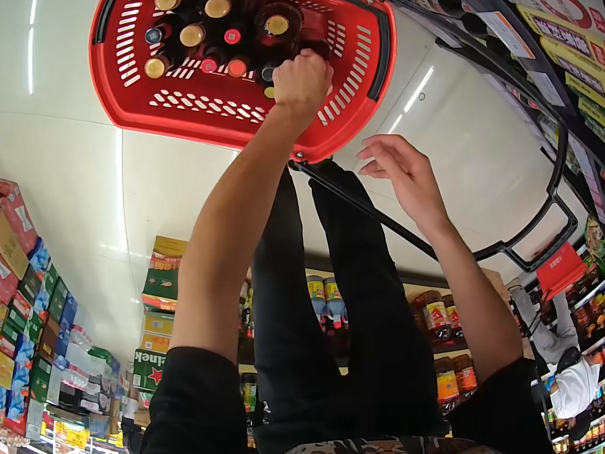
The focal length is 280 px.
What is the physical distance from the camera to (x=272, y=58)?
0.44 meters

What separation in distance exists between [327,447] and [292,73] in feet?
1.55

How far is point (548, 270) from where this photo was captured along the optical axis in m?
1.32

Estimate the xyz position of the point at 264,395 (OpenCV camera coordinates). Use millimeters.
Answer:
(-70, 321, 454)

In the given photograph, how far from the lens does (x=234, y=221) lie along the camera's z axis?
10.65 inches

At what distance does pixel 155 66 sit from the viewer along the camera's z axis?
37.2cm

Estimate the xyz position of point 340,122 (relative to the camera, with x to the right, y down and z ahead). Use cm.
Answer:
(6.9, -18.7, 46.7)

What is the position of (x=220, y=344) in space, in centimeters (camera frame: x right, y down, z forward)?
(-7.2, 10.4, 22.2)

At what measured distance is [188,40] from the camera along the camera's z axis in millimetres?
357

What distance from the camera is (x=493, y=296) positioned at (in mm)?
277

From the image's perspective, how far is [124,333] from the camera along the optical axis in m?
1.69

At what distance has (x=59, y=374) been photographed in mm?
1008

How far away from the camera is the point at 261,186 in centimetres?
30.1

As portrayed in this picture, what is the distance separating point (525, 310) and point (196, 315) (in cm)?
232.0
